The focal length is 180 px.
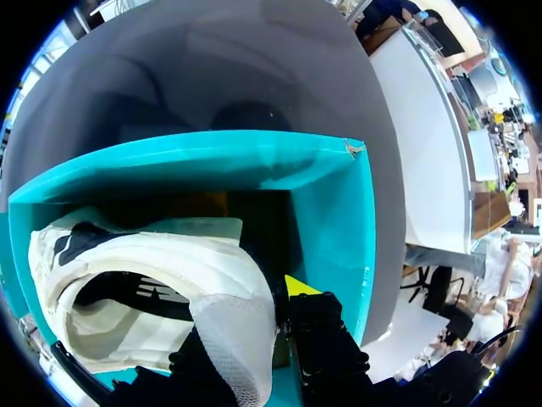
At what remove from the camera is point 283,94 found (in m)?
0.217

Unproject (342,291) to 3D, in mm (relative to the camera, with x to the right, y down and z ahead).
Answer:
(46, 53, 98)

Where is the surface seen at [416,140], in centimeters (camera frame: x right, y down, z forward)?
(65.8, -30.2, 56.2)

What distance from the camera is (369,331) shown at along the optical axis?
253 mm

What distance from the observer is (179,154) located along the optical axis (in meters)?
0.070

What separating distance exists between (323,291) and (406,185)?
0.844 meters

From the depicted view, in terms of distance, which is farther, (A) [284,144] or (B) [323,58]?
(B) [323,58]

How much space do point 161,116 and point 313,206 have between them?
221mm

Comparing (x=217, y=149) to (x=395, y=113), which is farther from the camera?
(x=395, y=113)

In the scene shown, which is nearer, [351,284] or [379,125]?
[351,284]

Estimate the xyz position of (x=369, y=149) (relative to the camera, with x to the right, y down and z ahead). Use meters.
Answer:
(0.161, -0.093, 0.246)

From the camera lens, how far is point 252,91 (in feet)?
0.685

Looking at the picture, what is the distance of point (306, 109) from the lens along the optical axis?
22.4 centimetres

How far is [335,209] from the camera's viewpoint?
0.106 meters

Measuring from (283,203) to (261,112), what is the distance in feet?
0.404

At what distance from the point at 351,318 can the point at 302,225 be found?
0.316ft

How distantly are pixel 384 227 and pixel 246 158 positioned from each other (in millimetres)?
267

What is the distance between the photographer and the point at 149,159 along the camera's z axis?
2.69 inches

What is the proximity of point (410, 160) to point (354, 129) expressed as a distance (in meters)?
0.652

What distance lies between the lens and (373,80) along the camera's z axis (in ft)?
0.851

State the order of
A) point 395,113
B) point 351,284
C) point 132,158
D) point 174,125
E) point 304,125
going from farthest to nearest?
point 395,113, point 304,125, point 174,125, point 351,284, point 132,158

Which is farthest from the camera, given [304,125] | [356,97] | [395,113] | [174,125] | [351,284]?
[395,113]

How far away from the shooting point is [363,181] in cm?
7.9
